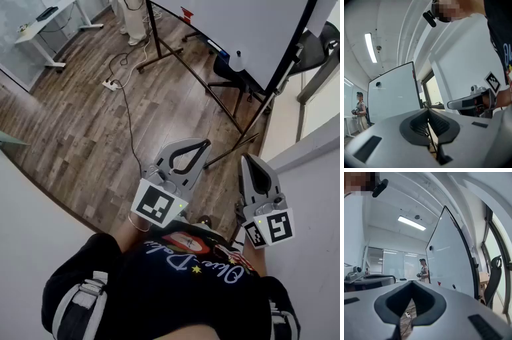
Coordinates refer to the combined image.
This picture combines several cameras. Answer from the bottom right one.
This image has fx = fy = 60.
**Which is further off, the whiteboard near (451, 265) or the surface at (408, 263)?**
surface at (408, 263)

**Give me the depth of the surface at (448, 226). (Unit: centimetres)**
59.2

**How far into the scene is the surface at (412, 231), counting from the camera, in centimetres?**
331.5

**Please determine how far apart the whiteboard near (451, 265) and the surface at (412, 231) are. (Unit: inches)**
130.5

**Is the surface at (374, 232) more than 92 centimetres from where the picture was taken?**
Yep

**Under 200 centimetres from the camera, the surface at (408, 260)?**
Nope

